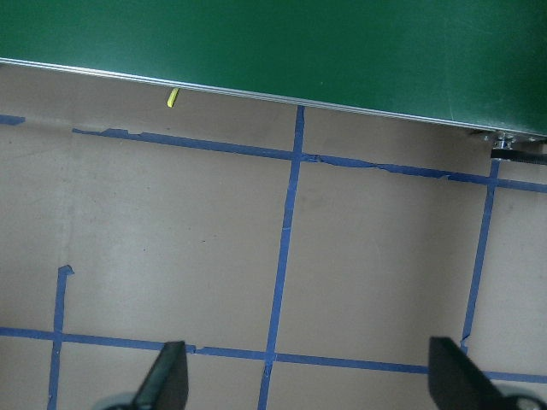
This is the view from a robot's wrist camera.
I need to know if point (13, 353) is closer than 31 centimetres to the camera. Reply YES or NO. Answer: NO
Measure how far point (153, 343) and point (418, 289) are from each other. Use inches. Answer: 13 inches
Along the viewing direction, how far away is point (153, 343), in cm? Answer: 46 centimetres
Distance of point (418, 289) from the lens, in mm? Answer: 479 millimetres
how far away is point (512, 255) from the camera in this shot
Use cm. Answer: 48 centimetres
